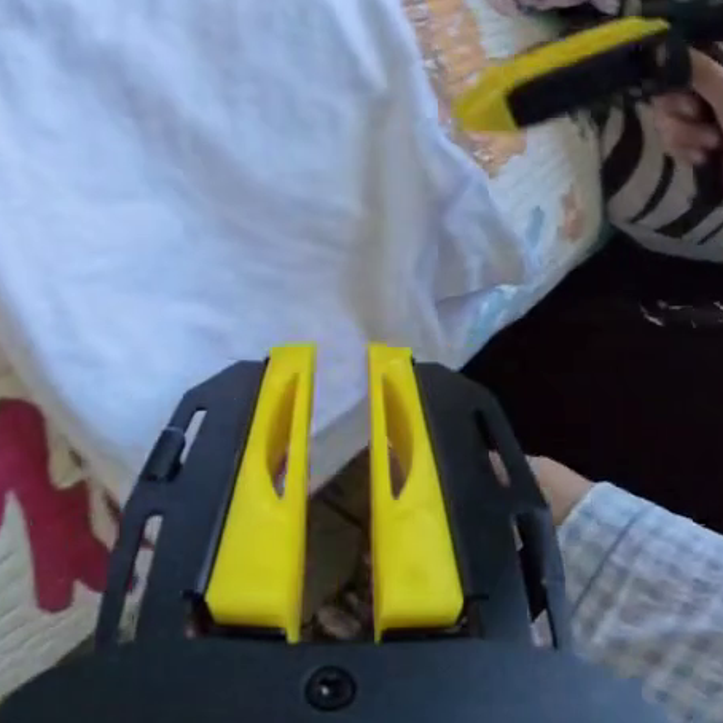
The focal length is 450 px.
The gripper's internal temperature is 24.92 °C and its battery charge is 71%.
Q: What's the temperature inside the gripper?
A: The temperature inside the gripper is 24.92 °C.
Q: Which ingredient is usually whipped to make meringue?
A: Egg whites
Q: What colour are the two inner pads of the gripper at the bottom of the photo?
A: Bright yellow
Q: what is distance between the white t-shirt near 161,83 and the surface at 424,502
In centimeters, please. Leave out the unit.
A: 22.5
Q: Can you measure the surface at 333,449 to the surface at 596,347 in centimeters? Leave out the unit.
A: 47.5
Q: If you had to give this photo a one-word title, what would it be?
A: Laundry
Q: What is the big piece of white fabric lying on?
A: It is lying on a pale surface with a colourful pattern.
